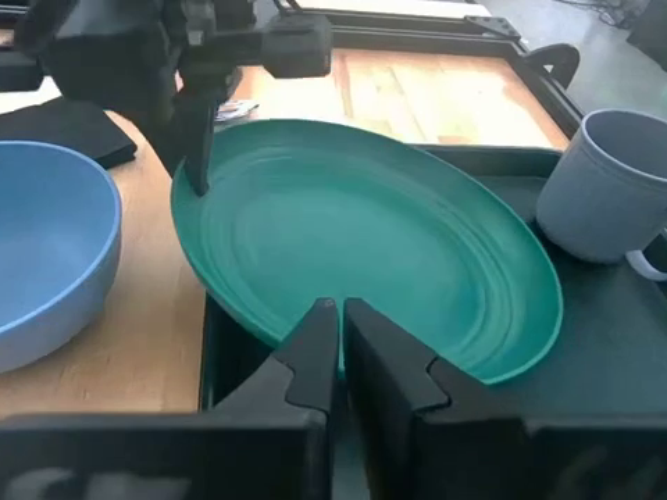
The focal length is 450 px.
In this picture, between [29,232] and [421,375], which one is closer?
[421,375]

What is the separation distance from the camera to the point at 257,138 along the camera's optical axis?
30.9 cm

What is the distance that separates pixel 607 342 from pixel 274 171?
25.1cm

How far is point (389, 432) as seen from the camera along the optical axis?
75 millimetres

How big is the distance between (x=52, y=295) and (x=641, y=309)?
1.315 feet

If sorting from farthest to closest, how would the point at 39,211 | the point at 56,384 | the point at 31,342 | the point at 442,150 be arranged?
the point at 442,150
the point at 39,211
the point at 56,384
the point at 31,342

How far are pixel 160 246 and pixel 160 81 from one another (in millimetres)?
154

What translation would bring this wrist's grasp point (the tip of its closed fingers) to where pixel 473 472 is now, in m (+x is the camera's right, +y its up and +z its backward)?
(0.011, -0.005, 0.061)

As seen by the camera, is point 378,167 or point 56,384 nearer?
point 56,384

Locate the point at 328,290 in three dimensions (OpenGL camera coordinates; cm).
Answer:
(-0.3, -2.3, -26.0)

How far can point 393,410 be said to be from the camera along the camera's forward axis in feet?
0.236

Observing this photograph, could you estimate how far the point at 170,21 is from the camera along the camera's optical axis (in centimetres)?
18.1

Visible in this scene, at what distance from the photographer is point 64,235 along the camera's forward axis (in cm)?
28.6

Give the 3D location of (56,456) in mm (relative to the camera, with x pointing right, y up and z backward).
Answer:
(-21, -16, -33)

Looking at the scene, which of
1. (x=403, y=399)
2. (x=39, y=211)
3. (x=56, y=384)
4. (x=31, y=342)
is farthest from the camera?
(x=39, y=211)

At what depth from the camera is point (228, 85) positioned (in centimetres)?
25.3

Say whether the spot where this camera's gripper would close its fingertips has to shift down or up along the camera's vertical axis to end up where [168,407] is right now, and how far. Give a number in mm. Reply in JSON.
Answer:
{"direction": "down", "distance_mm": 68}

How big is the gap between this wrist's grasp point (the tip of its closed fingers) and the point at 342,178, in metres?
0.226

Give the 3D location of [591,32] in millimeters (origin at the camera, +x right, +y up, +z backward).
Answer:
(1704, 1442, -3094)

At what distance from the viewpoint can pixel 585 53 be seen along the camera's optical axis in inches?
112.07

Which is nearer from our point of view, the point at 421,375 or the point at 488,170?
the point at 421,375

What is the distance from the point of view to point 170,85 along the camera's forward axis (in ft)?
0.652

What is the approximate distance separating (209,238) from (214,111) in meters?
0.075

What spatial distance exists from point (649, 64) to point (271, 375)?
139.55 inches

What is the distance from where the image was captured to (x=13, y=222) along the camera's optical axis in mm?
283

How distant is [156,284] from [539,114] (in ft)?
1.493

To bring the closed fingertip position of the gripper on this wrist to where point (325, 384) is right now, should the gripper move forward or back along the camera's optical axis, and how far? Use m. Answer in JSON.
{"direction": "back", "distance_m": 0.045}
